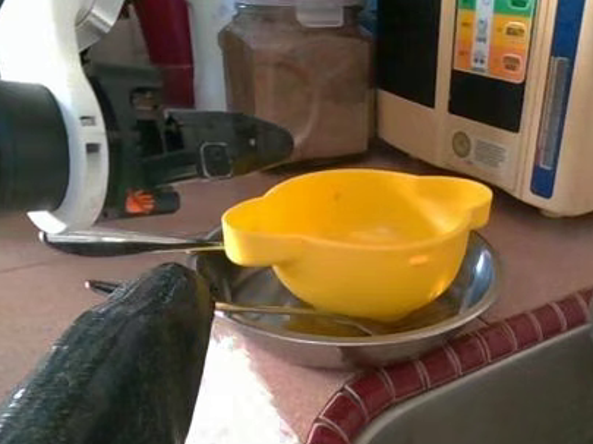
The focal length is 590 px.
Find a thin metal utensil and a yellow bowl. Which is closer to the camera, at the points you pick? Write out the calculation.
Thin metal utensil: pixel (355, 323), depth ≈ 29.4 cm
Yellow bowl: pixel (394, 220), depth ≈ 36.0 cm
Depths: 29.4 < 36.0
Answer: thin metal utensil
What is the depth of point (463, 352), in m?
0.299
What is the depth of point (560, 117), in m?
0.370
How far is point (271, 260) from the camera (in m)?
0.269
